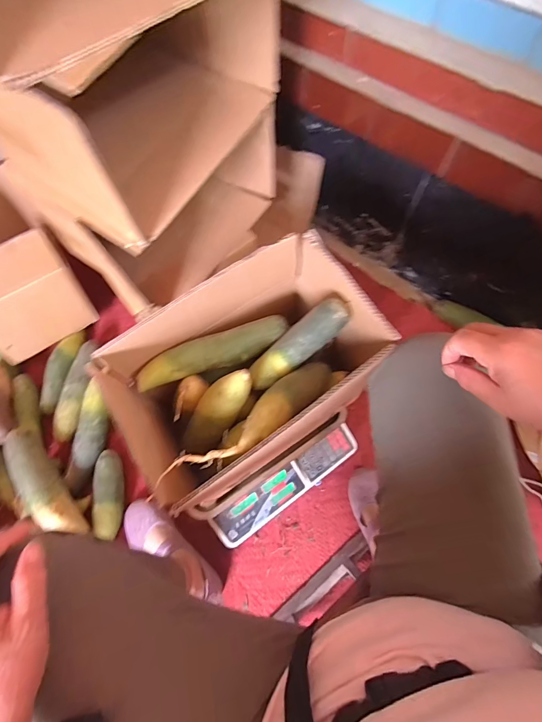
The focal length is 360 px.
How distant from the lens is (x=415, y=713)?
247 mm

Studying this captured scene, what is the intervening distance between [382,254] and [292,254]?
49.6cm

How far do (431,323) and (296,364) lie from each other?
540 millimetres

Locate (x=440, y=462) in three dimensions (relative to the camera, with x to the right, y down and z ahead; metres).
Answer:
(0.173, 0.105, 0.376)

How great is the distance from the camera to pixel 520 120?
1.752ft

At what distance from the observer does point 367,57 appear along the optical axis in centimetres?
60.2

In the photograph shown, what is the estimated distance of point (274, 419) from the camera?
44.3 centimetres

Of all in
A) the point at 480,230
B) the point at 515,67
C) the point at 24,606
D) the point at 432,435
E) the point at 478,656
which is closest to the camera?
the point at 24,606

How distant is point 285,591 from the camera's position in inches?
27.33

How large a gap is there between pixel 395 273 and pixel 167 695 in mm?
919

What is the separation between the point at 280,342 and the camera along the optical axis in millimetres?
512

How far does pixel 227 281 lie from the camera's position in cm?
49.3

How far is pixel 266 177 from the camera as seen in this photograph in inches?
28.18

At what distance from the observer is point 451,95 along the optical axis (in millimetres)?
564

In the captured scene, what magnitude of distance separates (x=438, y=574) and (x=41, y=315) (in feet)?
2.69

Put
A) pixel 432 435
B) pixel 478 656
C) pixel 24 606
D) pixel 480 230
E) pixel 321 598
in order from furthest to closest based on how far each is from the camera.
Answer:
pixel 480 230 → pixel 321 598 → pixel 432 435 → pixel 478 656 → pixel 24 606

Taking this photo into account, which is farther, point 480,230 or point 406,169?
point 480,230

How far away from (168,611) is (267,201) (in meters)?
0.71

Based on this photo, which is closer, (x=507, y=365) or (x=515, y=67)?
(x=507, y=365)

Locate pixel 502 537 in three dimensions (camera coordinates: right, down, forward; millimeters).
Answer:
(221, 169, 352)

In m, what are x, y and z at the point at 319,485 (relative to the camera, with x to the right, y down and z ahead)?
(0.101, 0.261, 0.762)

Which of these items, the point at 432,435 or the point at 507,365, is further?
the point at 432,435

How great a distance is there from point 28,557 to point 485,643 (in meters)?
0.38
